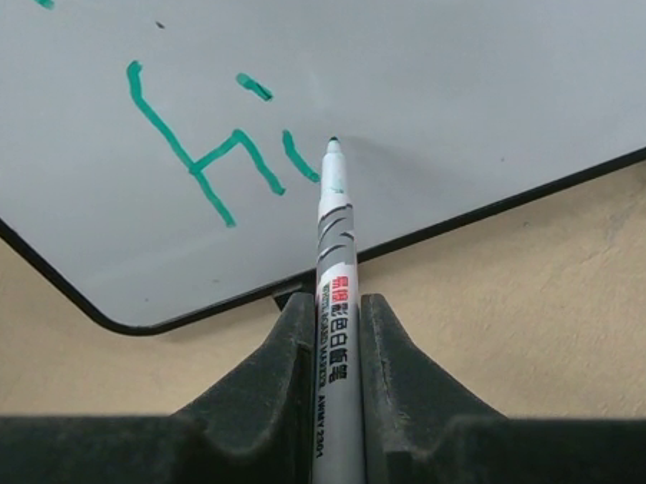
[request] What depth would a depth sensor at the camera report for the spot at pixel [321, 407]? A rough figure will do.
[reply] 0.08 m or so.
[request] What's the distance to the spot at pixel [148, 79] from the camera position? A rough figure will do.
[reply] Close to 0.19 m.
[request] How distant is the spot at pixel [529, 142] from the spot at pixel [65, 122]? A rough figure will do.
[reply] Around 0.15 m, point to point.
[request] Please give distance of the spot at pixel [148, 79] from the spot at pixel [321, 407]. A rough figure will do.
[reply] roughly 0.14 m
